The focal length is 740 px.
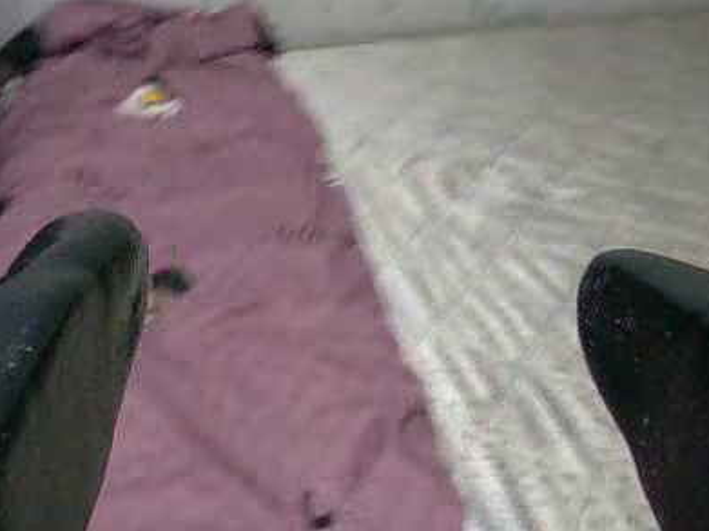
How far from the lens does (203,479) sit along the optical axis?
538mm

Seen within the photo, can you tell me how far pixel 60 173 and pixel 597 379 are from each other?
0.903 metres

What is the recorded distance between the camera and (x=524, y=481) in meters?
0.566

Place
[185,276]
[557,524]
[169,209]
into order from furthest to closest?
[169,209] > [185,276] > [557,524]

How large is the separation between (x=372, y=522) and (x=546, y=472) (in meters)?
0.153

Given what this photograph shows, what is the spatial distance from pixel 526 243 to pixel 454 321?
162mm

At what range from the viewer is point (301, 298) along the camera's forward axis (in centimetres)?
70.6

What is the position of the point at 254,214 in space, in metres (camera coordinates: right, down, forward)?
(-0.114, -0.058, 0.833)

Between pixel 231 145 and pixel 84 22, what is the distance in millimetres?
448

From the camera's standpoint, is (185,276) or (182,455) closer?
(182,455)

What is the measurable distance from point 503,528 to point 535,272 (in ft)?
1.020

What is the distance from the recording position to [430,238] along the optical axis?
834mm

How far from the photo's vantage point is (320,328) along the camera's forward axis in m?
0.669

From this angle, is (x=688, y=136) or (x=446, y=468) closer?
(x=446, y=468)

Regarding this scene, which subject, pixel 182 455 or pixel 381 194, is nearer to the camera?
pixel 182 455

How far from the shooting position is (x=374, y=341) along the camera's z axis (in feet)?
2.138

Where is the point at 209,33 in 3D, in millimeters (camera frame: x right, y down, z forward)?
(-248, -397, 1224)

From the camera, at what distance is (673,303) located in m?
0.083

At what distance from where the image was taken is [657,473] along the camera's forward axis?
8.8 cm

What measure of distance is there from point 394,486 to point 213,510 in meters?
0.126

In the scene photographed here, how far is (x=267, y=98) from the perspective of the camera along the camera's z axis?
108.3cm

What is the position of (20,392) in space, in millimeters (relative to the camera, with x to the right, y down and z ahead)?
(-28, 11, 62)

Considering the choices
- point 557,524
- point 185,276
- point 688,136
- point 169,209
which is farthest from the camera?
point 688,136
